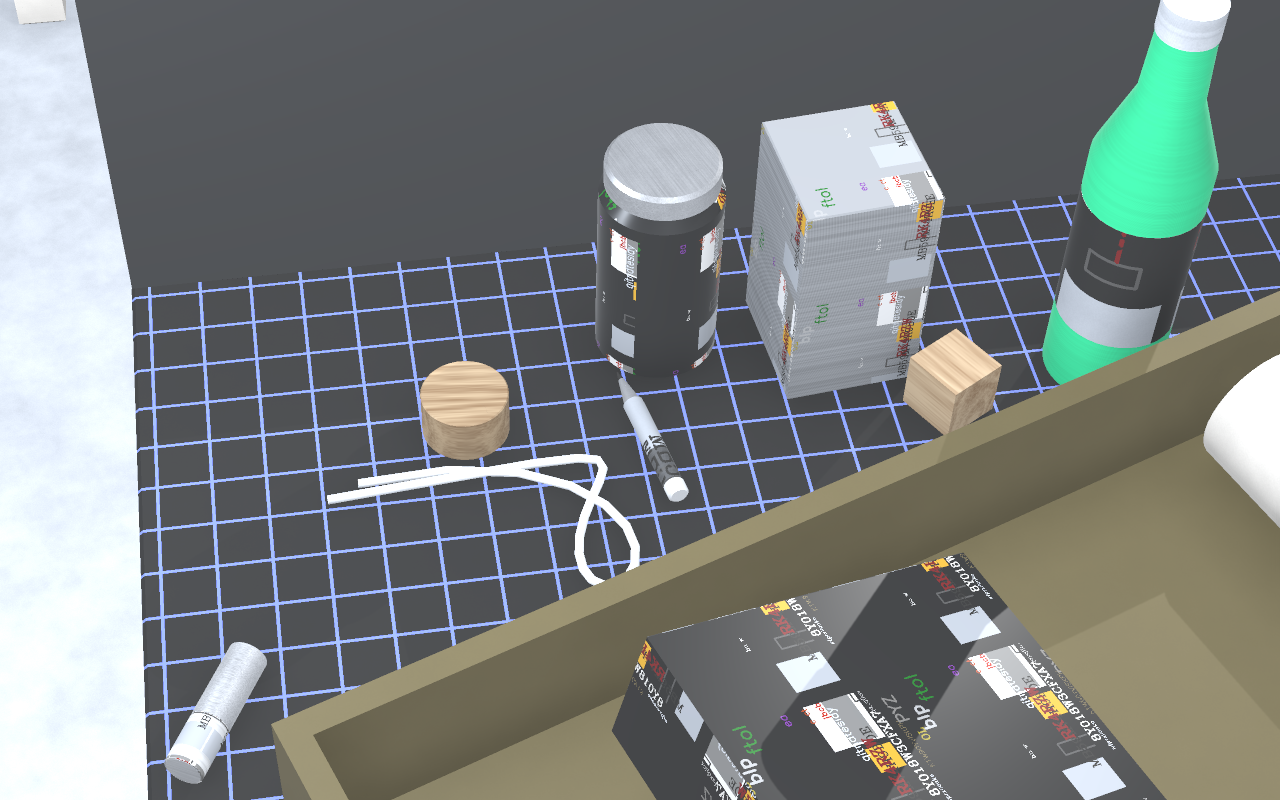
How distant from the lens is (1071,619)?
1.038 metres

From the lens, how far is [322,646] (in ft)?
3.344

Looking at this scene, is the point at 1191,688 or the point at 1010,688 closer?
the point at 1010,688

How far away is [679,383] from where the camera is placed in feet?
3.720

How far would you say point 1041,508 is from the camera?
108.2 cm

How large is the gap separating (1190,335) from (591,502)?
296mm

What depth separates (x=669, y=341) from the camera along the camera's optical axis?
43.66 inches

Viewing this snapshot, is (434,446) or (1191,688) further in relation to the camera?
(434,446)

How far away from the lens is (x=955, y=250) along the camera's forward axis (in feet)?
3.951

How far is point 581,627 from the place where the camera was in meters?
0.946

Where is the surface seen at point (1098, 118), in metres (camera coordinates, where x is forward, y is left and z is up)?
(1.328, -0.272, 0.167)

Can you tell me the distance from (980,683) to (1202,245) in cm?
38.3

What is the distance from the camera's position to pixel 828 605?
3.093 feet

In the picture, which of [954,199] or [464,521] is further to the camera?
[954,199]

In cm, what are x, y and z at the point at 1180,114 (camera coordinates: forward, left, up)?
(101.0, -24.4, 12.9)

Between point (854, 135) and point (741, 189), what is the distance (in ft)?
0.814

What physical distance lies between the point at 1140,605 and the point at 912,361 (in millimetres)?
164
